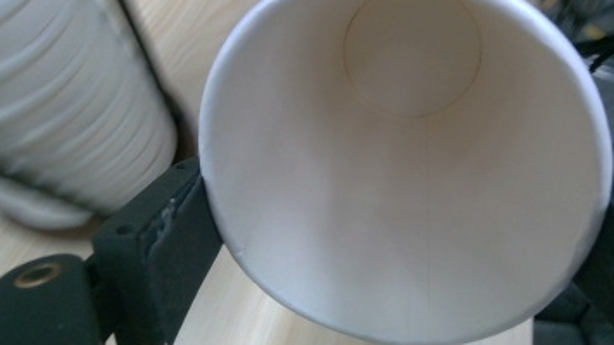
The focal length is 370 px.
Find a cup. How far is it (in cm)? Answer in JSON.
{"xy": [400, 154], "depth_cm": 13.8}
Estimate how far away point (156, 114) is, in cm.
18.4
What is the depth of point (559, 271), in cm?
7.5
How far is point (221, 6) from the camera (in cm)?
28.8
